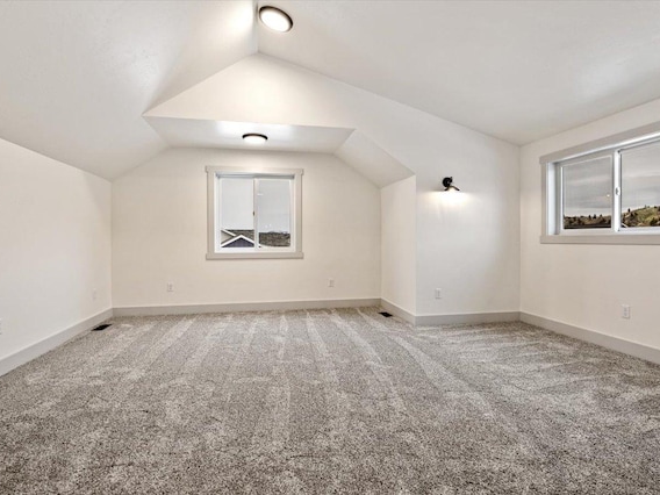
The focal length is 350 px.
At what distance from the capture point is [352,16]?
2759mm

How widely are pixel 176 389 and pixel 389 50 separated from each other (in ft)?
10.5

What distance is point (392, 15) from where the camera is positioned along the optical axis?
8.64ft

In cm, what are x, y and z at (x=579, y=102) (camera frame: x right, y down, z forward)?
(224, -130, 311)

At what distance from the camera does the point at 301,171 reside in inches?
203

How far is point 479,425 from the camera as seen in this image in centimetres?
195

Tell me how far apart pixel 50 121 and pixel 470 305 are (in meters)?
4.55

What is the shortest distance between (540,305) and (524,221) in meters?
1.03

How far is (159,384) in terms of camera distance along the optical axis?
2559mm

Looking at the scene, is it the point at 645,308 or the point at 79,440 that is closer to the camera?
the point at 79,440

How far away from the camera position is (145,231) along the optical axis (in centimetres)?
482

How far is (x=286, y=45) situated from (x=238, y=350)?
9.89 feet

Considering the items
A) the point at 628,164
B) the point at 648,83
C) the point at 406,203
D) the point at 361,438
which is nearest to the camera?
the point at 361,438

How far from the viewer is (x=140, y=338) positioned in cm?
370

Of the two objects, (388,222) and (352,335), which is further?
(388,222)

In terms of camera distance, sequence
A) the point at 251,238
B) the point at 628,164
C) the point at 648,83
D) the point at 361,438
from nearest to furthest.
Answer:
the point at 361,438 → the point at 648,83 → the point at 628,164 → the point at 251,238

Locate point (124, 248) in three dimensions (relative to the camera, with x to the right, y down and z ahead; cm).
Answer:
(-276, 1, 477)

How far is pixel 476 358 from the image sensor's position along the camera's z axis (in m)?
3.06

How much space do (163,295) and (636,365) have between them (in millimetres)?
5211

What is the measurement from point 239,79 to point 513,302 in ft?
13.7

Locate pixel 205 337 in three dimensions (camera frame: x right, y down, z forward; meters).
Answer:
(-1.32, 0.95, 3.75)

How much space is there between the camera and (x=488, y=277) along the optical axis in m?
4.34
